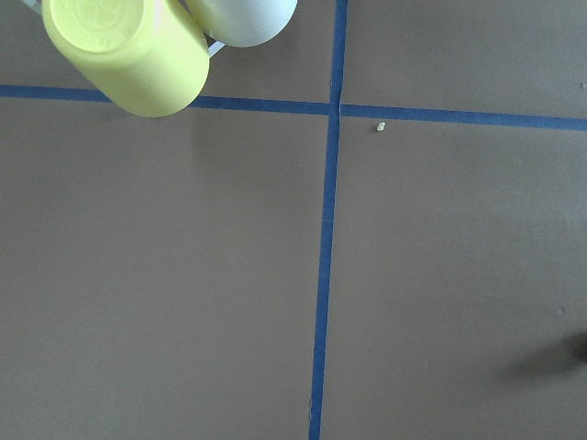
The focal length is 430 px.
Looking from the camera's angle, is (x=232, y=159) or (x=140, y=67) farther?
(x=232, y=159)

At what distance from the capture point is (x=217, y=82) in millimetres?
353

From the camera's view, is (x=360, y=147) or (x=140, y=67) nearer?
(x=140, y=67)

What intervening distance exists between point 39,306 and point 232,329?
16.6 cm

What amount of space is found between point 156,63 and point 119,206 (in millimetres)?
177

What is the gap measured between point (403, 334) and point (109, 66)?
298mm

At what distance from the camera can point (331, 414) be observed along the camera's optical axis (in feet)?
1.22

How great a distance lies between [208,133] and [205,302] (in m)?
0.14

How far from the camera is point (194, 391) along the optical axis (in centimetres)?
36.9

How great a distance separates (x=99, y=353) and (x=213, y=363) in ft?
0.32

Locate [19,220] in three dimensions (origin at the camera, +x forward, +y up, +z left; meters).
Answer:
(0.360, 0.002, 0.232)

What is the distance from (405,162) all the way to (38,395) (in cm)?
37.4

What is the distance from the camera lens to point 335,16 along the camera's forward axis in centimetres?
35.0

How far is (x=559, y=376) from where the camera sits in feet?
1.21

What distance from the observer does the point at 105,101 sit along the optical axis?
35.4 cm

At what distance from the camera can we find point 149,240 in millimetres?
361

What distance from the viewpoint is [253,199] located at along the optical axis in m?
0.36

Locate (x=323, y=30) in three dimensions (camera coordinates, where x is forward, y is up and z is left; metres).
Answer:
(0.351, 0.158, -0.024)

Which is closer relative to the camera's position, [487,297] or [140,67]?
[140,67]

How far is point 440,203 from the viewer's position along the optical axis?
0.36m

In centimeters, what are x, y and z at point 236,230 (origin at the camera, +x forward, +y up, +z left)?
(36.1, -0.7, 4.9)
